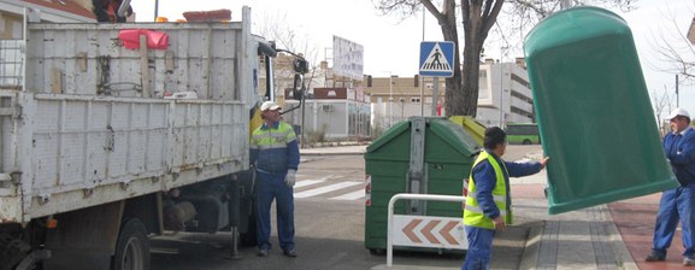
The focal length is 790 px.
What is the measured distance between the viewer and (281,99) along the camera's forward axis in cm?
3525

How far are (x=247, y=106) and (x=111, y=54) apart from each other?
1579 millimetres

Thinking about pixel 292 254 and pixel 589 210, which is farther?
pixel 589 210

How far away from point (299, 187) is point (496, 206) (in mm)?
12865

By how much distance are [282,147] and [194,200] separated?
1.38m

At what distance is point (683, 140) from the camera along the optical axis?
308 inches

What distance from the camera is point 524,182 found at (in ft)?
68.5

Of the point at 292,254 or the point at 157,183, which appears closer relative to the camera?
the point at 157,183

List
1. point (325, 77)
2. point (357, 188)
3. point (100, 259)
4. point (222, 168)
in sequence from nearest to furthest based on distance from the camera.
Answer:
1. point (100, 259)
2. point (222, 168)
3. point (357, 188)
4. point (325, 77)

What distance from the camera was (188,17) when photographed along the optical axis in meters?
9.20

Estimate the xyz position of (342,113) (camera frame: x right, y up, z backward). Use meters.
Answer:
(-0.37, 1.63, -61.31)

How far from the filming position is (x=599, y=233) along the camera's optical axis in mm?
10327

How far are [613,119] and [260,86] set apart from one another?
524cm

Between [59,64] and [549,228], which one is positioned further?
[549,228]

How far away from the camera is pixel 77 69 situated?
8.92 meters

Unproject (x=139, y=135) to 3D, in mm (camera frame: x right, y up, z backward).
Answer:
(-1638, -4, -6304)

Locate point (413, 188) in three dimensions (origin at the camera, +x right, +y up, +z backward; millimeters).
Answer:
(773, -625, -9249)

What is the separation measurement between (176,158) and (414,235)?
264cm

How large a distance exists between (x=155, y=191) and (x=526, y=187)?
13.8 m

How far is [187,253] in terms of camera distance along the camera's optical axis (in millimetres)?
9498

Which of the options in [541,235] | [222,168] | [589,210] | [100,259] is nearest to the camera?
[100,259]

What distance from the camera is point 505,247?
33.8 feet

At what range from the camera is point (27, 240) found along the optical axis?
5684 mm
